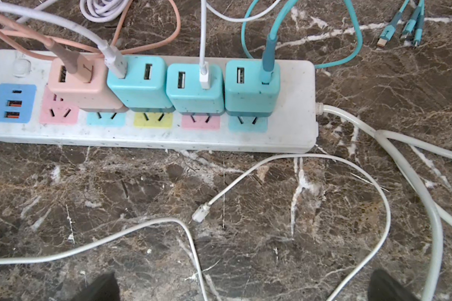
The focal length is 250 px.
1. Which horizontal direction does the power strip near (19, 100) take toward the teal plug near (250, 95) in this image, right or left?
right
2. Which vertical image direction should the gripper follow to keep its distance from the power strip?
down
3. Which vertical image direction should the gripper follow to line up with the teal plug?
up
